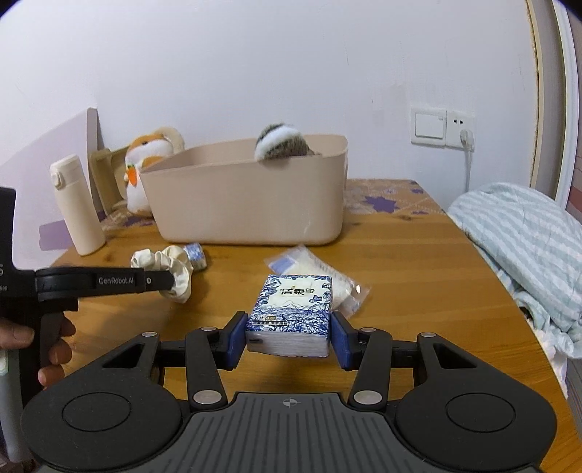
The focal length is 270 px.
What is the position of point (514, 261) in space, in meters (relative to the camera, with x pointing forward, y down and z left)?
(0.296, 0.009, -0.326)

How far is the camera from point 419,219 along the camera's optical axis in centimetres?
39.8

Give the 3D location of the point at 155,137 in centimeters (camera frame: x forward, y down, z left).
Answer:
(46.0, -23.5, 27.2)

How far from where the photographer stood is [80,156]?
530 millimetres

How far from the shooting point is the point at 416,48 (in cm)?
41.3

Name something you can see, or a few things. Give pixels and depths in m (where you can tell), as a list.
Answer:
- beige container [244, 203]: 0.319 m
- blue-patterned tissue packet [293, 315]: 0.135 m
- clear sachet [338, 280]
- striped furry toy [278, 143]: 0.260 m

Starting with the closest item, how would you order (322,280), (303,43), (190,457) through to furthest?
1. (190,457)
2. (322,280)
3. (303,43)

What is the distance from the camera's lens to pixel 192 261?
309 millimetres

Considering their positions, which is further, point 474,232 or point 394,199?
point 394,199

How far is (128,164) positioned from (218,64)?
0.959ft

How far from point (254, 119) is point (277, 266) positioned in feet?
1.314

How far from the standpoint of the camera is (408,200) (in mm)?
469

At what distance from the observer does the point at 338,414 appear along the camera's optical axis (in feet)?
0.170

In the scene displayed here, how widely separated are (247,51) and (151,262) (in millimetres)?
501

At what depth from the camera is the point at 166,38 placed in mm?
434

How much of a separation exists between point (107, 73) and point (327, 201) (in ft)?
2.290

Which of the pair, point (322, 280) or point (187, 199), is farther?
point (187, 199)

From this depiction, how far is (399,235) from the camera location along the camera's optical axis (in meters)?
0.359
